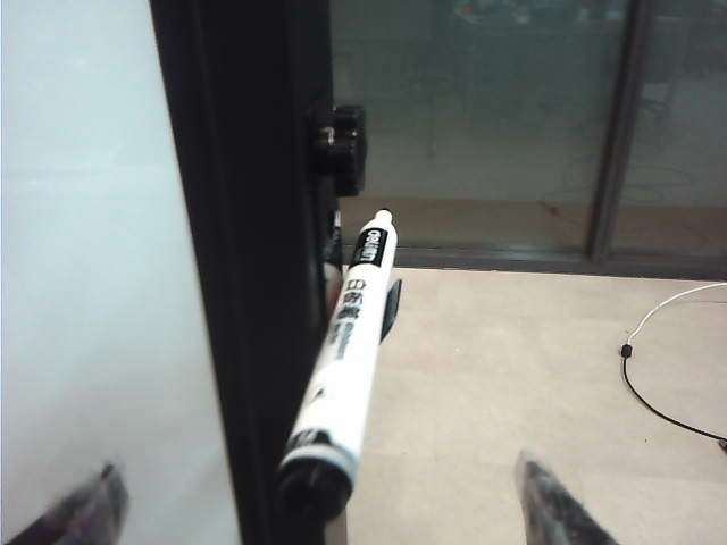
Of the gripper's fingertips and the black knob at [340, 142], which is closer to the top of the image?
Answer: the black knob at [340, 142]
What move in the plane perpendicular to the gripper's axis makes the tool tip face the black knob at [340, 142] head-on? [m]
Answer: right: 0.001, up: 0.044
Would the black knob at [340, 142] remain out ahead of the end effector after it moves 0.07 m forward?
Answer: no
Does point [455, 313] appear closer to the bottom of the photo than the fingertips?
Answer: no
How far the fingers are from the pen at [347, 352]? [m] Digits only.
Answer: 0.035
